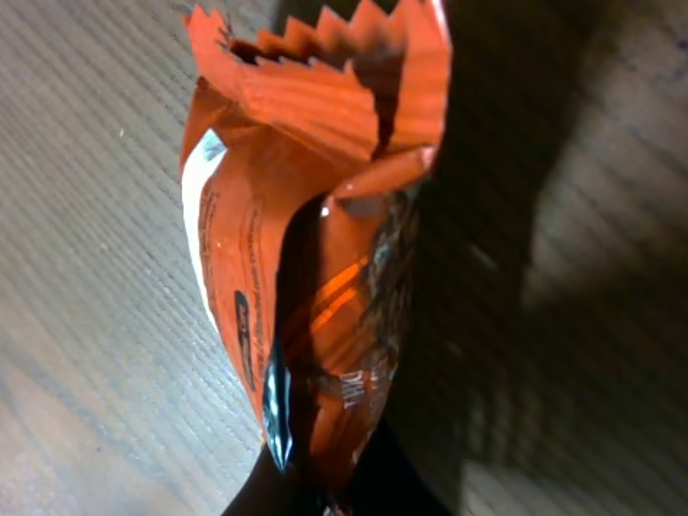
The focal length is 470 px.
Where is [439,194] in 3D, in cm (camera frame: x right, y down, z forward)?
(1.5, -1.0, 7.3)

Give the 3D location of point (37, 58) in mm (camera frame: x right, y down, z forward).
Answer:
(-70, -45, 102)

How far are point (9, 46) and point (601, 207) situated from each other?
0.128 metres

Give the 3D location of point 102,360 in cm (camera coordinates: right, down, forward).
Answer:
(-7.3, 3.1, 13.7)

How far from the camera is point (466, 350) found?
3.17 inches

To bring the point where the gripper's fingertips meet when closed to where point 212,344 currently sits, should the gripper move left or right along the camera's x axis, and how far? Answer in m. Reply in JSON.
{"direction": "left", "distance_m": 0.027}

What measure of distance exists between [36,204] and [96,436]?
84 mm

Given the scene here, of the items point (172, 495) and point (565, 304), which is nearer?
point (565, 304)

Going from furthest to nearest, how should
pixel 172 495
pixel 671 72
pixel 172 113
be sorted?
pixel 172 495
pixel 172 113
pixel 671 72

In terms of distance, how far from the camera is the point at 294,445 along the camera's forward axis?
6.4 cm

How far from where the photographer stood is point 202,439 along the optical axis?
0.127m

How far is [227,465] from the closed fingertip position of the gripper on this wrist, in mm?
48

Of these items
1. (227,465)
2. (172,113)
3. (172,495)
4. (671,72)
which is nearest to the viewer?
(671,72)

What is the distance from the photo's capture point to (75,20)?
93mm

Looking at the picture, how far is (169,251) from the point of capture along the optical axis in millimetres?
105

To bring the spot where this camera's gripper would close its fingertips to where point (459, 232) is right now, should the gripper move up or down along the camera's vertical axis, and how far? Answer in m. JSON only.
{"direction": "up", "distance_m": 0.038}

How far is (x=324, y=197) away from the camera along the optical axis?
56 mm

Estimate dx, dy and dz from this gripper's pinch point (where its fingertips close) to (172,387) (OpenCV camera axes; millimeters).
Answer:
(-43, 1, 30)

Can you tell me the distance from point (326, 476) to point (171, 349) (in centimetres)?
7.0

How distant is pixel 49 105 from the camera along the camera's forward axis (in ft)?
0.348

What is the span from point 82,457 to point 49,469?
0.034m

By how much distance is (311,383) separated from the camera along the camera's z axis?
63 millimetres

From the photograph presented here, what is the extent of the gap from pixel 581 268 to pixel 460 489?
5.2 cm

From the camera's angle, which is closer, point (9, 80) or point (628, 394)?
point (628, 394)

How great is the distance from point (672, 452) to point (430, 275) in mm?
44

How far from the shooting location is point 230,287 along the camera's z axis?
2.55 inches

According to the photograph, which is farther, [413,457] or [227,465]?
[227,465]
